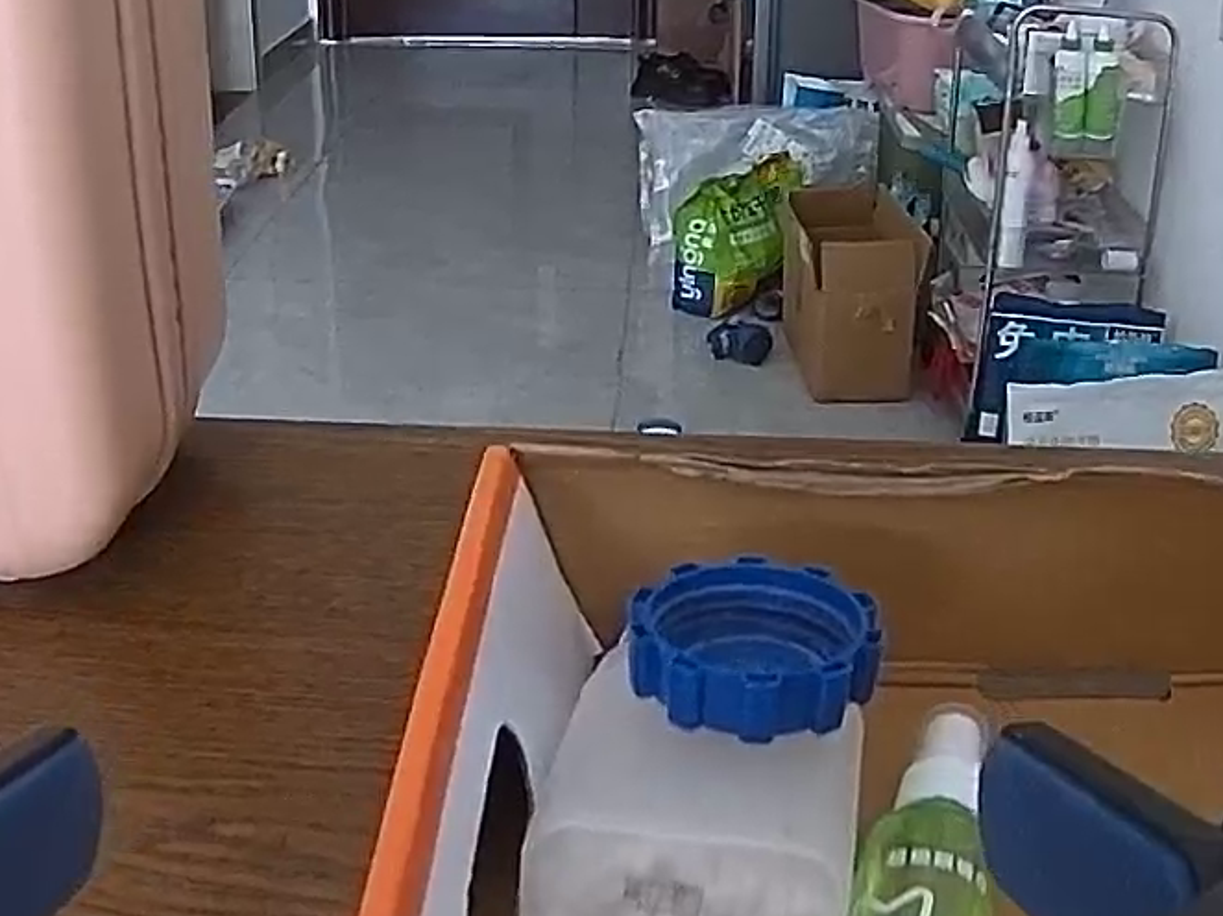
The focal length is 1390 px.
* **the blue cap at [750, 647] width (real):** 5 centimeters
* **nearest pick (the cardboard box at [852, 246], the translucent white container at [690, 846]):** the translucent white container
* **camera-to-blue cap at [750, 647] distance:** 29 centimeters
